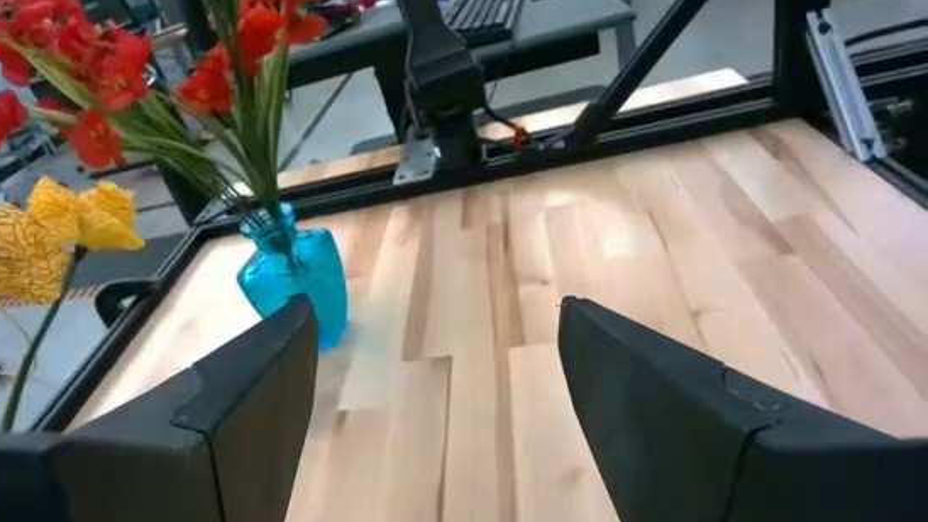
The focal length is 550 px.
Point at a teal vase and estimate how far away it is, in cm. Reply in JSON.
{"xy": [292, 278], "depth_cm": 45.0}
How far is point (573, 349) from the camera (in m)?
0.100
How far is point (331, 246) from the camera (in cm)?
47.4
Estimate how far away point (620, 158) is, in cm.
61.4
